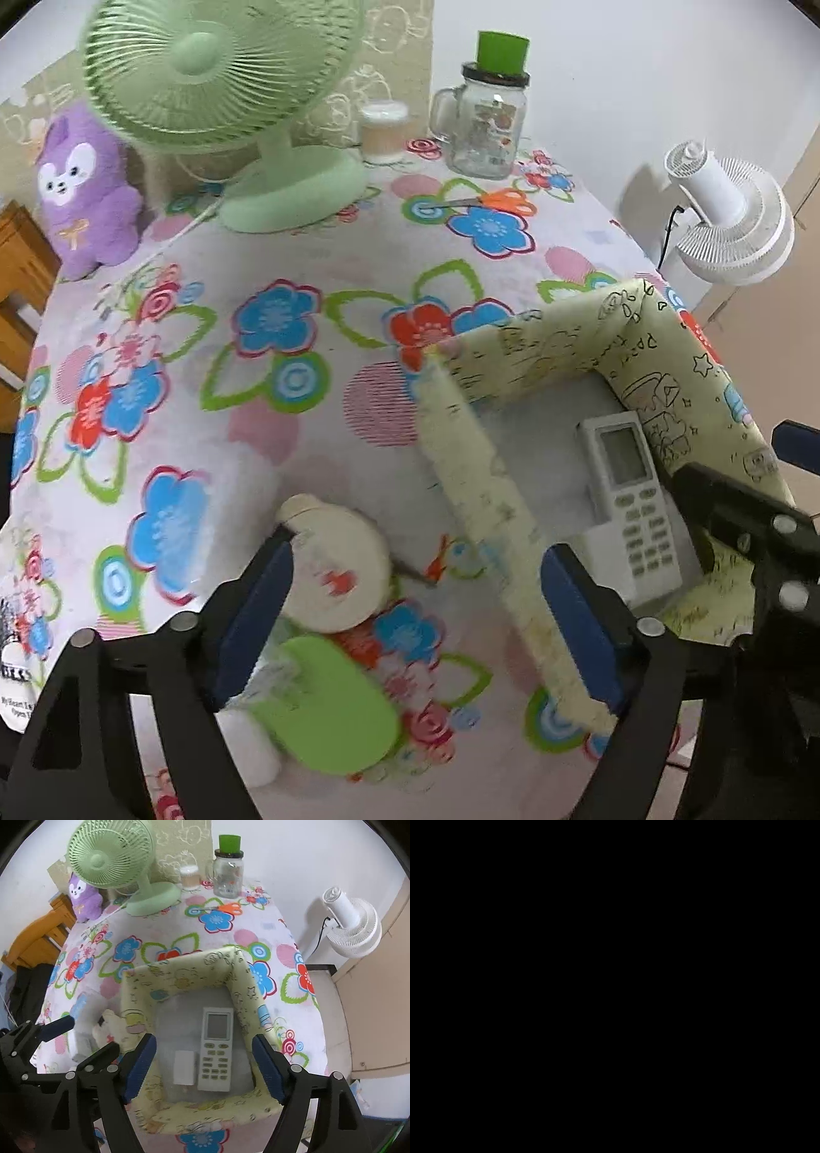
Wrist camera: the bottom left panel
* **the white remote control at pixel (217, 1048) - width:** 4 centimetres
